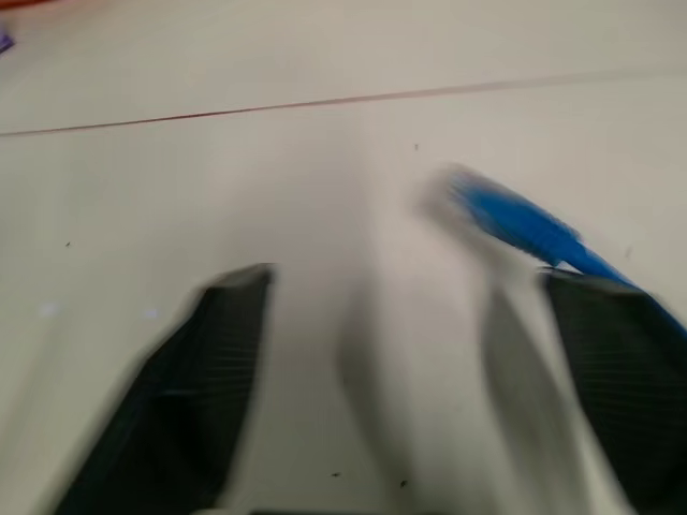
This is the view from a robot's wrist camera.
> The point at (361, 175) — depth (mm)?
155 mm
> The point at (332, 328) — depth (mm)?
117 mm
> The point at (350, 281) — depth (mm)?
126 mm
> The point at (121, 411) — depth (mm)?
60 mm
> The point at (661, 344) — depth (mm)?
64 mm
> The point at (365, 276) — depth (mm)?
127 mm
